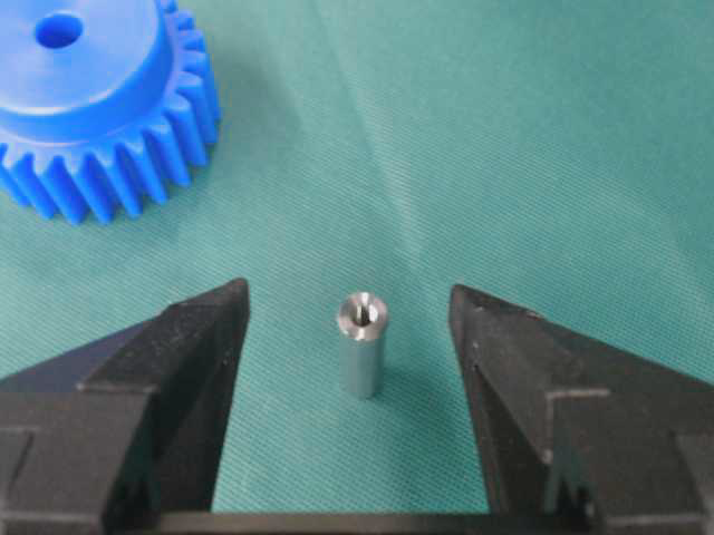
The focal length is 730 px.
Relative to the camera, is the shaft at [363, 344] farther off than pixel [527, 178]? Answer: No
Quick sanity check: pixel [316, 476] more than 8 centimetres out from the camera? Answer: Yes
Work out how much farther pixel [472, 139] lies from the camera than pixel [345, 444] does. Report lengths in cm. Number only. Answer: 4.6
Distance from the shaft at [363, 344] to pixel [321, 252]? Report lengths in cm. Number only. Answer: 6.5
